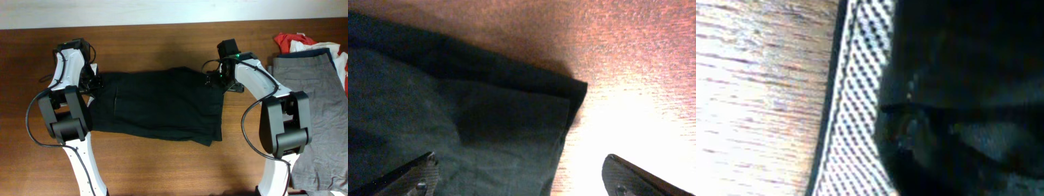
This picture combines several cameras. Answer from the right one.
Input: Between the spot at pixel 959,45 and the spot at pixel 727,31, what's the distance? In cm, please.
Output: 4.4 cm.
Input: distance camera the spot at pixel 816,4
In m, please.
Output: 0.080 m.
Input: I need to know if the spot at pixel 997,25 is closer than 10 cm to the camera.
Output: Yes.
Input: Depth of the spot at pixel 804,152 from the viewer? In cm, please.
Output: 10.8 cm.
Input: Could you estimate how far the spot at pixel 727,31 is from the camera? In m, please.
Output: 0.088 m.
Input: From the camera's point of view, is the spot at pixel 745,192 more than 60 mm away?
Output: Yes.
